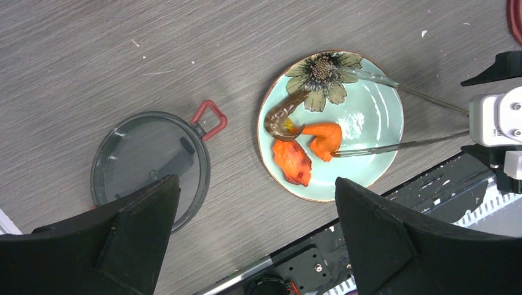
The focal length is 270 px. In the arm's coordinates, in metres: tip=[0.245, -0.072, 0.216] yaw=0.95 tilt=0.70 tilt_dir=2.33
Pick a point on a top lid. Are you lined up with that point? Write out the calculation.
Top lid: pixel (152, 147)
Where the gripper would land if lowered straight down: (235, 134)
Gap right in the picture ≈ -0.104 m
Gap up in the picture ≈ -0.015 m
Picture right, in the arm's axes = (cos(yaw), sin(yaw)) = (cos(0.95), sin(0.95)) = (0.582, 0.813)
Picture up, in the arm's axes = (-sin(yaw), cos(yaw)) = (-0.813, 0.582)
Move = gap right × picture right + gap up × picture up = -0.104 × (0.582, 0.813) + (-0.015) × (-0.813, 0.582) = (-0.048, -0.093) m
New position = tip + move = (0.245, -0.072) + (-0.048, -0.093) = (0.197, -0.165) m
Distance to move = √((-0.048)² + (-0.093)²) = 0.105 m
Lined up (within 0.02 m)? 0.105 ≥ 0.02, so no
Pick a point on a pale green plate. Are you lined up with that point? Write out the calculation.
Pale green plate: pixel (369, 118)
Where the gripper would land if lowered straight down: (235, 134)
Gap right in the picture ≈ 0.182 m
Gap up in the picture ≈ 0.018 m
Picture right, in the arm's axes = (cos(yaw), sin(yaw)) = (cos(0.95), sin(0.95)) = (0.582, 0.813)
Picture up, in the arm's axes = (-sin(yaw), cos(yaw)) = (-0.813, 0.582)
Move = gap right × picture right + gap up × picture up = 0.182 × (0.582, 0.813) + 0.018 × (-0.813, 0.582) = (0.091, 0.158) m
New position = tip + move = (0.245, -0.072) + (0.091, 0.158) = (0.336, 0.086) m
Distance to move = √(0.091² + 0.158²) = 0.182 m
Lined up (within 0.02 m)? 0.182 ≥ 0.02, so no
